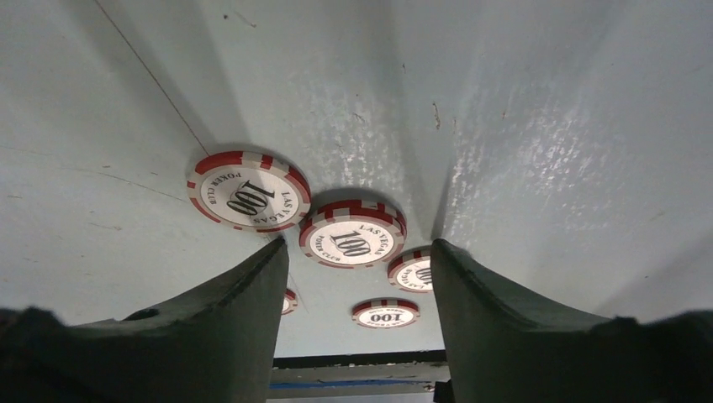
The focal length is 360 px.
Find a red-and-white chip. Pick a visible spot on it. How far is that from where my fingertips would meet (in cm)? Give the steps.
Where the fingertips would meet: at (357, 245), depth ~ 14.9 cm
Red-and-white chip: at (248, 191), depth ~ 11.7 cm
Forward = object depth - fingertip depth = 11.7 - 14.9 = -3.2 cm
Right of the fingertips ~ -3.5 cm
Down from the fingertips ~ -2.1 cm
Straight-line distance = sqrt(forward**2 + right**2 + down**2) = sqrt((-3.2)**2 + (-3.5)**2 + (-2.1)**2) = 5.2 cm
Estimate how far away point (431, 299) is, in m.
0.20
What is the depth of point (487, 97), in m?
0.09
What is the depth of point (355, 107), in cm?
9.5
